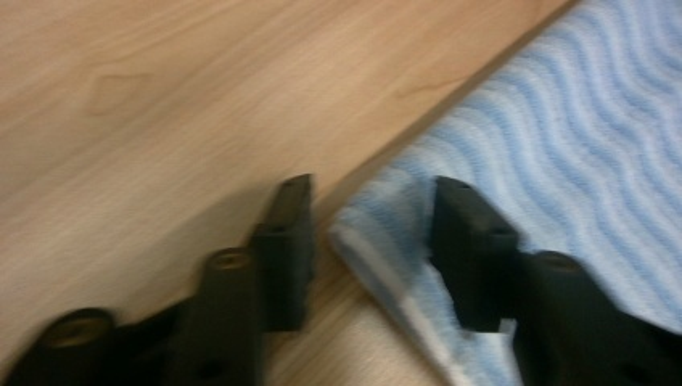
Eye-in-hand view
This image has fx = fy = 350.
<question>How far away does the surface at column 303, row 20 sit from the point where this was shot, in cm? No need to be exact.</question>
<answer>13cm</answer>
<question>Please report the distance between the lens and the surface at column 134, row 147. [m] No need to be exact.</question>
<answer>0.11m</answer>
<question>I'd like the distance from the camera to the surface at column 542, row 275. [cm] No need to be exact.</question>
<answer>7cm</answer>
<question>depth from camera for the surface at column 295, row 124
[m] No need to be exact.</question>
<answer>0.12m</answer>
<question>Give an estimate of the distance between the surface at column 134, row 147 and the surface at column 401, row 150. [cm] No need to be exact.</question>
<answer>9cm</answer>
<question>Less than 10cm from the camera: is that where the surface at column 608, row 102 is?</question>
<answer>no</answer>
